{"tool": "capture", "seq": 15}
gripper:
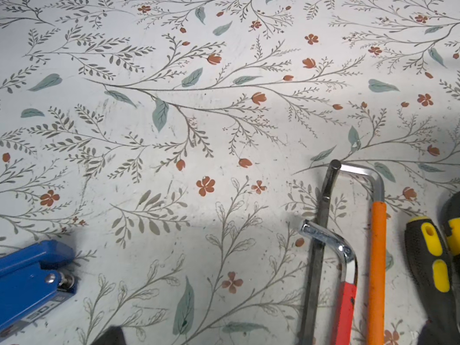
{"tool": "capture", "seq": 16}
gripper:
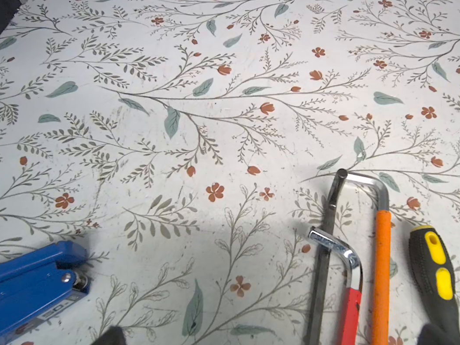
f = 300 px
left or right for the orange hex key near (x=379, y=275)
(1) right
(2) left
(1) right
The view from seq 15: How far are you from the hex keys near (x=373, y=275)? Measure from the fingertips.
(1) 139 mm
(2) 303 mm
(1) 139 mm
